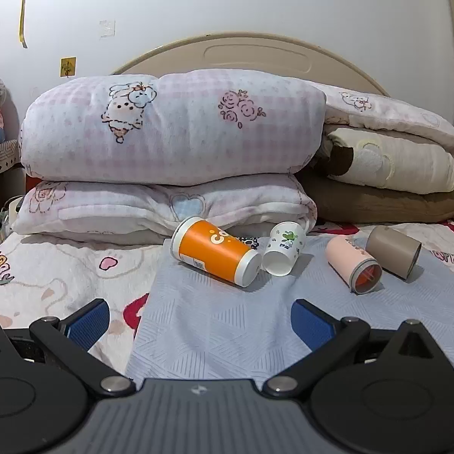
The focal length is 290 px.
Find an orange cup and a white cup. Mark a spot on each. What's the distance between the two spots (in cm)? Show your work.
Orange cup: at (200, 245), depth ≈ 45.8 cm
White cup: at (287, 238), depth ≈ 46.6 cm
Gap in the image plane ≈ 14.8 cm
Depth gap = 46.6 - 45.8 = 0.8 cm
Distance = √(gap in the image plane² + depth gap²) = √(14.8² + 0.8²) = 14.8 cm
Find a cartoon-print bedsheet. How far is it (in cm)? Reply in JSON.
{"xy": [56, 275], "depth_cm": 44.7}
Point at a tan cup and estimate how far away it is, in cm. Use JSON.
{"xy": [353, 263], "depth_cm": 40.8}
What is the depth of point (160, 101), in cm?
48.6
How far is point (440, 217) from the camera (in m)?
0.66
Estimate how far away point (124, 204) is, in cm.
53.9
